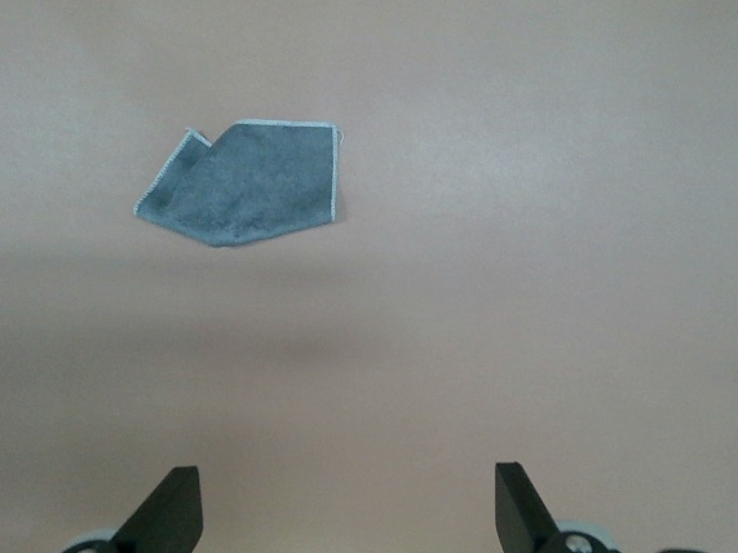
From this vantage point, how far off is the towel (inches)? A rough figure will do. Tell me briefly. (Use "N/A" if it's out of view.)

The estimated depth of the towel from the camera is 24 inches.

